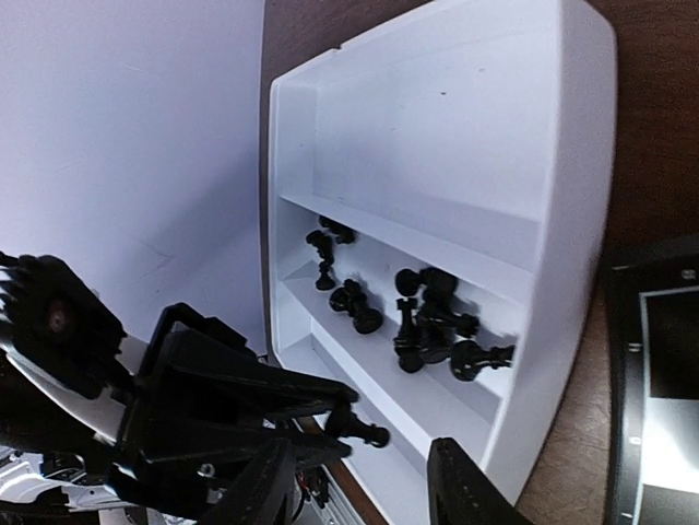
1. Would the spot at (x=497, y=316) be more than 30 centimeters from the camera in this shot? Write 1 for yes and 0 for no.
0
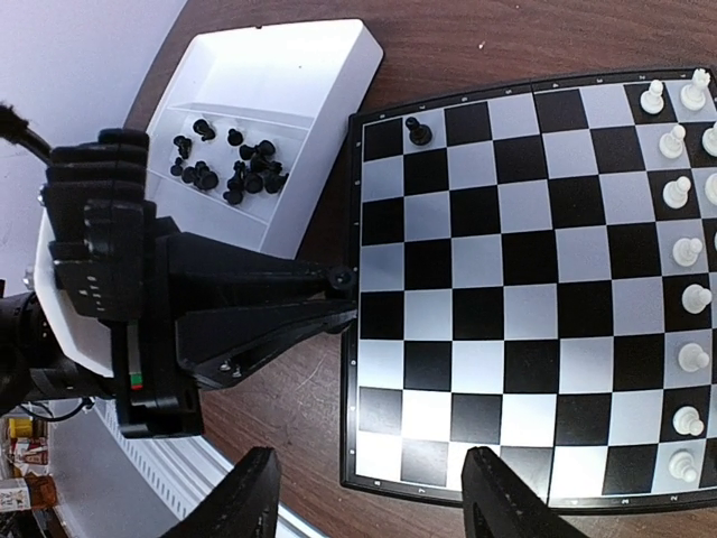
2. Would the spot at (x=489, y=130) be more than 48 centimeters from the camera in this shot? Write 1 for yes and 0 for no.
0
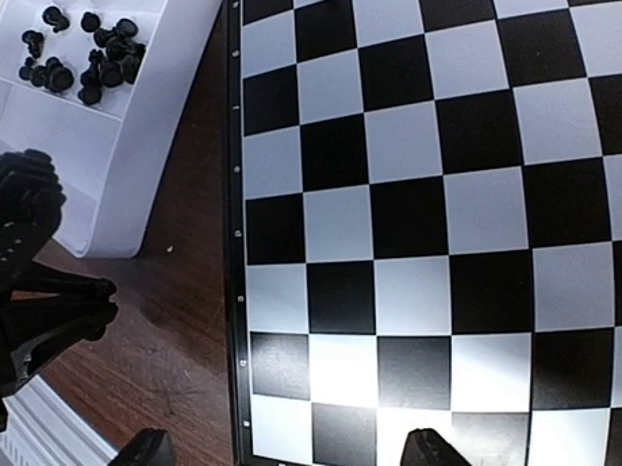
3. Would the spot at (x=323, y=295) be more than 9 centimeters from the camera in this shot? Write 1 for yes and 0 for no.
1
